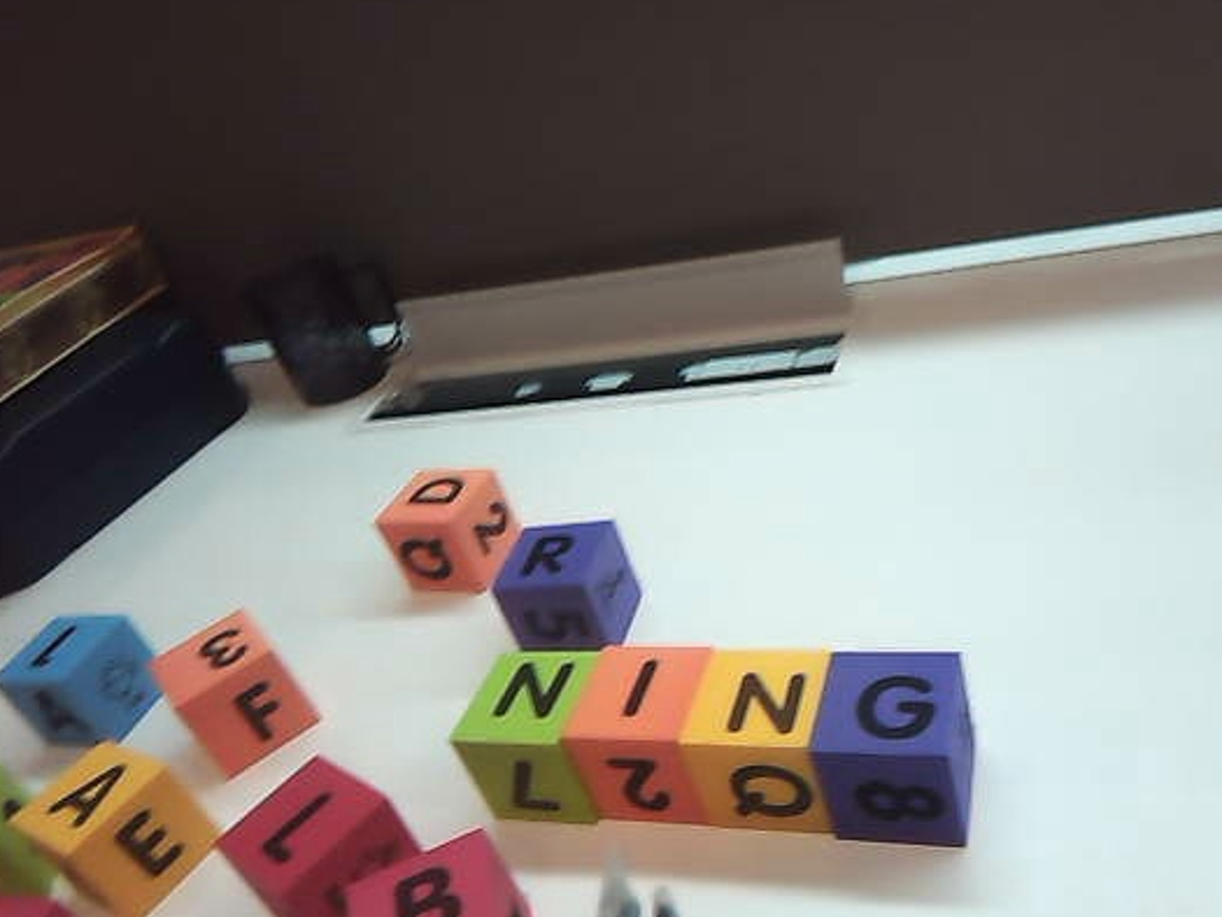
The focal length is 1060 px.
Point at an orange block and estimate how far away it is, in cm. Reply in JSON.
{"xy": [445, 527], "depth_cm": 57.1}
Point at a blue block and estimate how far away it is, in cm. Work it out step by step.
Pixel: (75, 676)
Edge pixels: (42, 632), (132, 729)
Span in pixels = √((132 - 42)² + (729 - 632)²) = 132 px
True span ≈ 7.2 cm
Distance from the camera = focal length × true span / span in pixels = 1060 × 7.2 / 132 = 57.8 cm
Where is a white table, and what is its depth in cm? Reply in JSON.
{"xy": [1195, 550], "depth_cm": 48.3}
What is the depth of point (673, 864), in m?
0.413
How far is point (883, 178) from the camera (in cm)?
73.5
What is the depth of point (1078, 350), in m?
0.651
